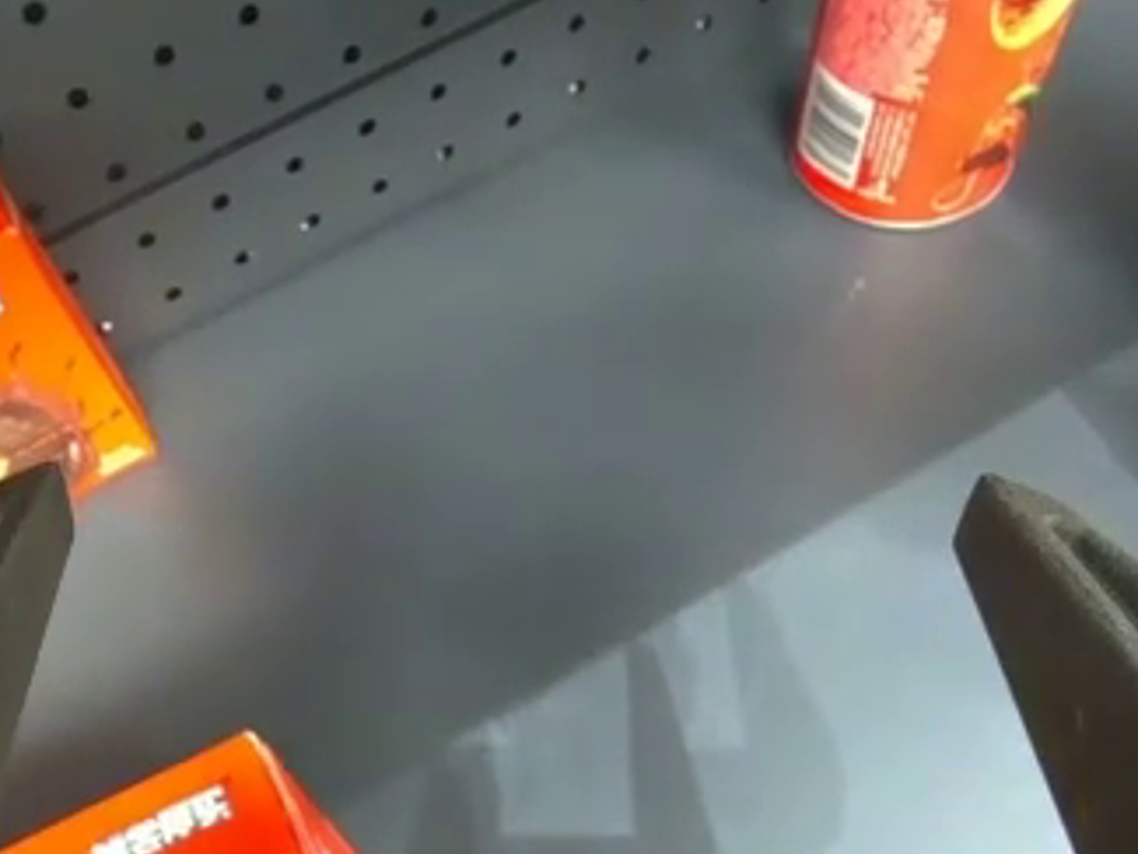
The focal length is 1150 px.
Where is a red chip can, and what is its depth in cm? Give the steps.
Location: (950, 1)
Opposite edges: (812, 43), (1039, 87)
Span in the image = sqrt((1039 - 812)^2 + (87 - 43)^2) = 231 px
True span ≈ 6.3 cm
Distance from the camera = focal length * true span / span in the image = 1150 * 6.3 / 231 = 31.4 cm
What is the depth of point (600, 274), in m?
0.363
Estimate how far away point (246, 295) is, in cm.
37.9
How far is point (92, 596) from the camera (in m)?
0.332
